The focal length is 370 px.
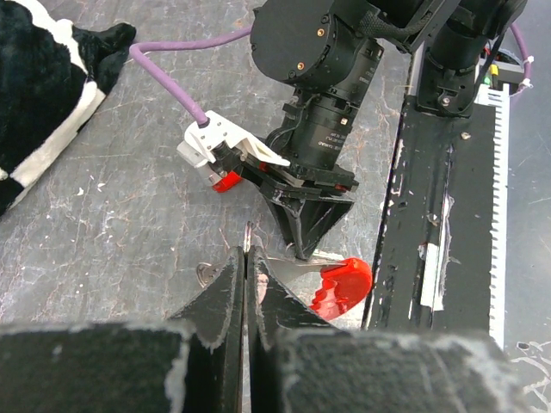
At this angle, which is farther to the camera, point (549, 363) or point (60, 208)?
point (60, 208)

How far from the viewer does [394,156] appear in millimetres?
472

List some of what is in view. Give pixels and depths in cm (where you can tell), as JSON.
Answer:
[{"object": "black rail", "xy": [440, 215], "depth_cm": 42.9}, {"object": "keyring", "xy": [341, 284]}]

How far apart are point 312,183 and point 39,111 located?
305 millimetres

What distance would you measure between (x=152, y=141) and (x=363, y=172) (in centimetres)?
26.7

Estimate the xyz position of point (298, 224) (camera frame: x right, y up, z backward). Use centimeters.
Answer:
(2.0, -1.6, -33.4)

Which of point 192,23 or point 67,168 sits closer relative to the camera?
point 67,168

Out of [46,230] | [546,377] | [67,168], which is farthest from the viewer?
[67,168]

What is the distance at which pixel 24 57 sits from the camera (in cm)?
36.6

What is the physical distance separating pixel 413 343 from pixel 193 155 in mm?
245

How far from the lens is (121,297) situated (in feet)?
1.240

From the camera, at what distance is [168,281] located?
1.270 feet

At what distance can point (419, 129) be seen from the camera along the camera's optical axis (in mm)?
485

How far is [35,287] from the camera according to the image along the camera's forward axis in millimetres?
379

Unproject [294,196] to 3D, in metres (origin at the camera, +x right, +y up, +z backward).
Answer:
(0.014, 0.008, -0.301)

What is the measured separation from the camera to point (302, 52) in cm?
22.8

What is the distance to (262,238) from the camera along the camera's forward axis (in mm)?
412

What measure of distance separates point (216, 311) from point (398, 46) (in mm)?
259
